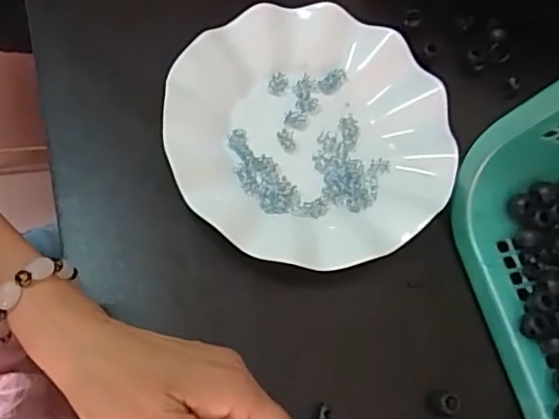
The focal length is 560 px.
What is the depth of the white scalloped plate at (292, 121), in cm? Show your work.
Edges: (163, 139), (456, 141)
True span ≈ 19.4 cm
Span in pixels = √((456 − 163)² + (141 − 139)²) = 293 px
Depth = focal length × true span ÷ span in pixels = 560 × 19.4 ÷ 293 = 37.1 cm
